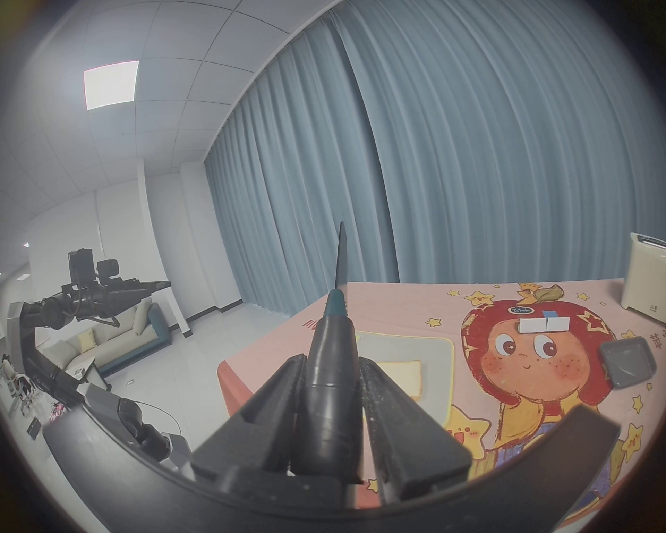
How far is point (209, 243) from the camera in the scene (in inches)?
113.56

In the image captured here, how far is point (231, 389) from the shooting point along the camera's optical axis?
301 millimetres

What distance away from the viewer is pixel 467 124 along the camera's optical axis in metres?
0.625

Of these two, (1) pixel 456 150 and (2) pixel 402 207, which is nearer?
(1) pixel 456 150

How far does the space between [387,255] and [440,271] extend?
0.340 metres

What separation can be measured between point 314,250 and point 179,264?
2.800m

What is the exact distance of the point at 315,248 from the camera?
1587mm

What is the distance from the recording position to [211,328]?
2.413m

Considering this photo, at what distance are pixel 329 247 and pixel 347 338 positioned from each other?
4.744ft

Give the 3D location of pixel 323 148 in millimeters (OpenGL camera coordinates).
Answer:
(-75, 876, -1186)

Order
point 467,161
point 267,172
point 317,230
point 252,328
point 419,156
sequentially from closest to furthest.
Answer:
1. point 467,161
2. point 419,156
3. point 317,230
4. point 267,172
5. point 252,328

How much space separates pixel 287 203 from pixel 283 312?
142.5cm

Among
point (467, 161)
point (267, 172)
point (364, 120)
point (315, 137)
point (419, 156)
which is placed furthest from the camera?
point (267, 172)

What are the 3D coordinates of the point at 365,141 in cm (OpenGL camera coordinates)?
(20.1, 77.3, -96.9)

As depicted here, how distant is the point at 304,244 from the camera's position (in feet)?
5.369

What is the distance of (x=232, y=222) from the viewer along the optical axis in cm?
247.5

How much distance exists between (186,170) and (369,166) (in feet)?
11.285

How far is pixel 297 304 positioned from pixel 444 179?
1831 millimetres

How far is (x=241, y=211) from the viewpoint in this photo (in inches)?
86.93

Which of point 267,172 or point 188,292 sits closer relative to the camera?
point 267,172

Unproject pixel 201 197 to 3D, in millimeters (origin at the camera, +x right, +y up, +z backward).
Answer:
(-2400, 1265, -2722)

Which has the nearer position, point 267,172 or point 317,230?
point 317,230

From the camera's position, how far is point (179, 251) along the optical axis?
2.626 meters
